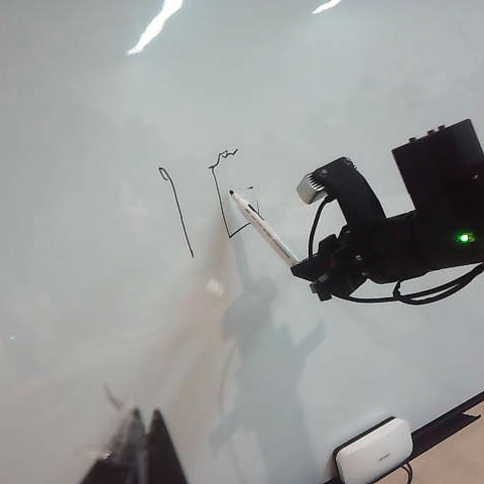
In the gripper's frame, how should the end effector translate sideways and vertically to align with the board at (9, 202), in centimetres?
To line the gripper up with the board at (9, 202) in its own frame, it should move 18.3 cm to the left and 11.8 cm down.
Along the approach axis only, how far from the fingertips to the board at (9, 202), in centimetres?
37.9 cm along the approach axis.
